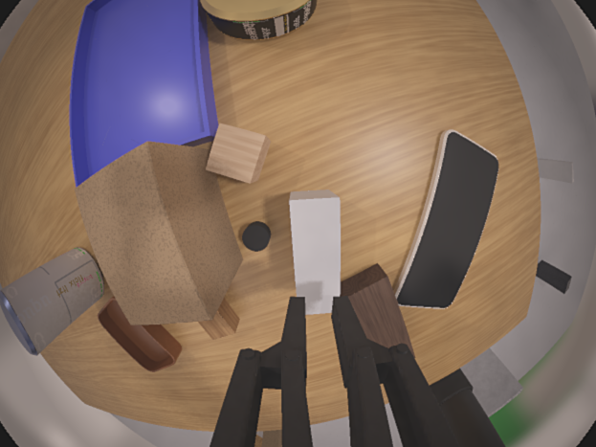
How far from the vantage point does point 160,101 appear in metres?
0.13

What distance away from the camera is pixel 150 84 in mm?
126

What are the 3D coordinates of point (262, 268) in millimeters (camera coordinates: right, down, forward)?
(-28, 35, 169)

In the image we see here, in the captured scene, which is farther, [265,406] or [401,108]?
[265,406]

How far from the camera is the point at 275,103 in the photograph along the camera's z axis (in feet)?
0.46

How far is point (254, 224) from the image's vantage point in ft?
0.49

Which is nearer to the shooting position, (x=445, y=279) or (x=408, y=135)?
(x=408, y=135)

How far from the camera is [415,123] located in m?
0.14

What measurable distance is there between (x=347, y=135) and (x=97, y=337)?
40.9 cm

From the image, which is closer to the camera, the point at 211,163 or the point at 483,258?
the point at 211,163

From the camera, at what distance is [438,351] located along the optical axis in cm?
20.4

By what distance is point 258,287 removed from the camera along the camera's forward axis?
174 mm

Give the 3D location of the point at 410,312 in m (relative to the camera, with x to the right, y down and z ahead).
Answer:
(0.110, 0.086, 0.185)

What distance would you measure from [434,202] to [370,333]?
117 millimetres

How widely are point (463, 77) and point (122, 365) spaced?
0.55 m

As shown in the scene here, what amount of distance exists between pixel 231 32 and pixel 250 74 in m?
0.04

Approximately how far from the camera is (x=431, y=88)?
5.25 inches
